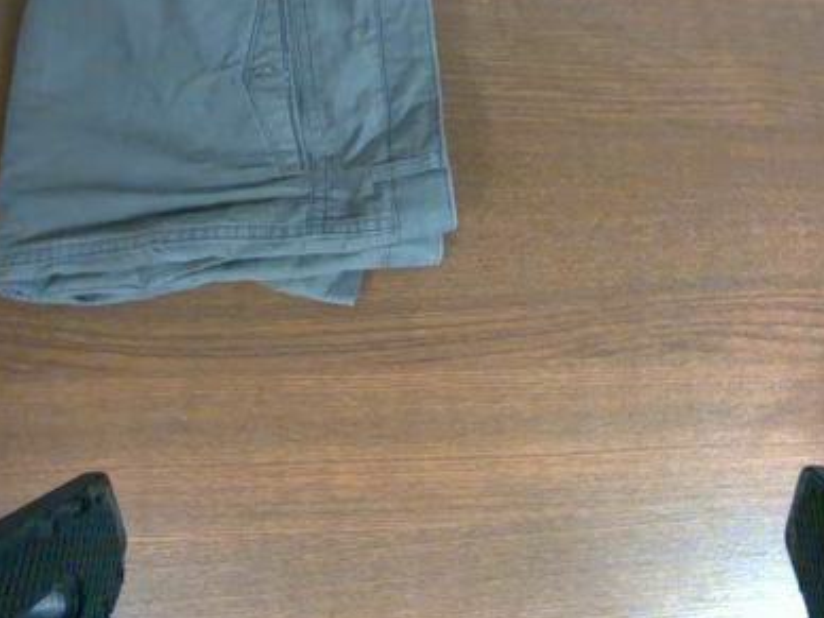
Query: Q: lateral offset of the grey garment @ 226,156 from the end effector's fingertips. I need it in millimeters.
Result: Something like 150 mm to the left.
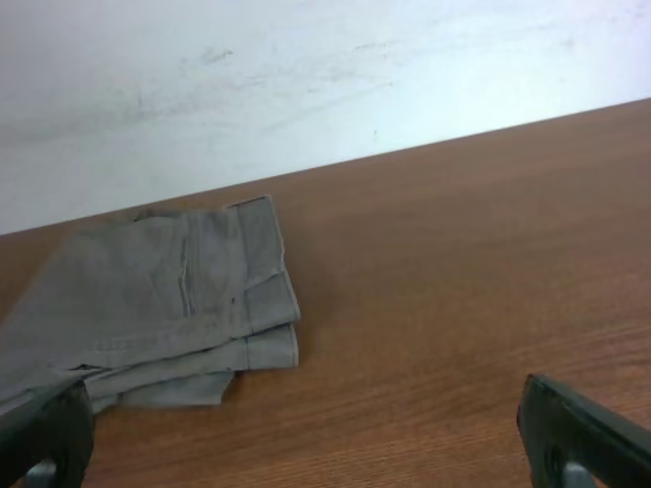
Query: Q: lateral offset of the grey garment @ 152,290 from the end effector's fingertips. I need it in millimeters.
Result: Something like 140 mm to the left.
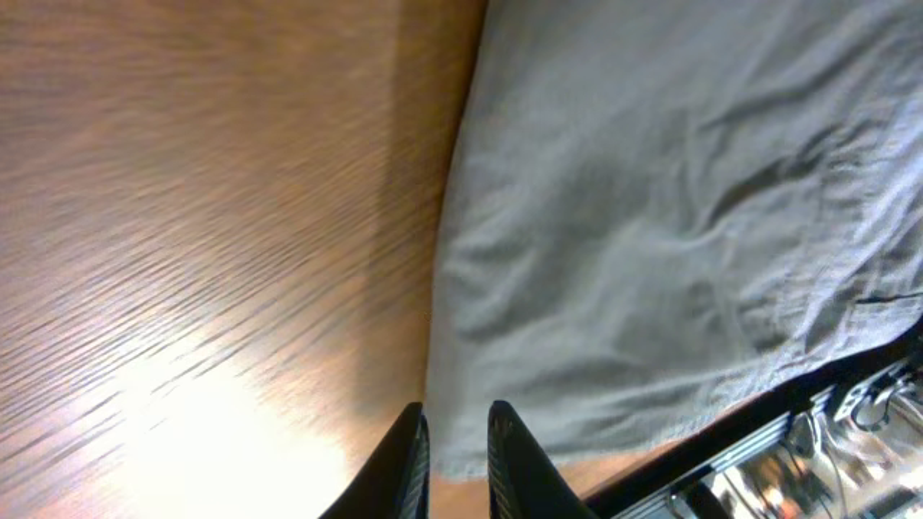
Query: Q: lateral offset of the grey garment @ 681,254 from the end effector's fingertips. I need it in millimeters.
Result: Something like 91 mm to the right.
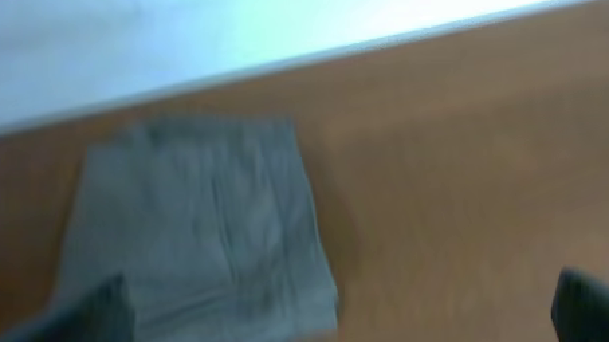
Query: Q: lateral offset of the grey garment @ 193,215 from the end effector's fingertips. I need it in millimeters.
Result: Something like 160 mm to the left.
